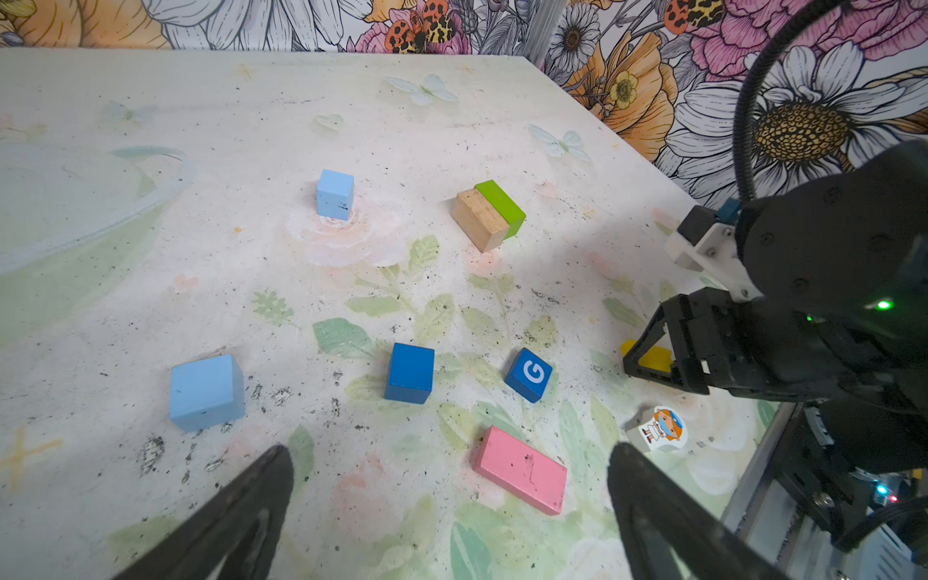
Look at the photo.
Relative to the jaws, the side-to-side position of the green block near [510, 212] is 7 cm to the right.
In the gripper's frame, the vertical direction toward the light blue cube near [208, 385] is down.
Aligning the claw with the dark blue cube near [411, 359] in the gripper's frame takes 3 cm to the left and 6 cm down.
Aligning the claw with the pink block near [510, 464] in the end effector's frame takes 4 cm to the right and 12 cm down.
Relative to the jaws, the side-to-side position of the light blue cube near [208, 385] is 14 cm to the left.
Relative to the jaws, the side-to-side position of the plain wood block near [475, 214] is 3 cm to the right.
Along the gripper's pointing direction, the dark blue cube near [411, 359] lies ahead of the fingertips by 12 cm.
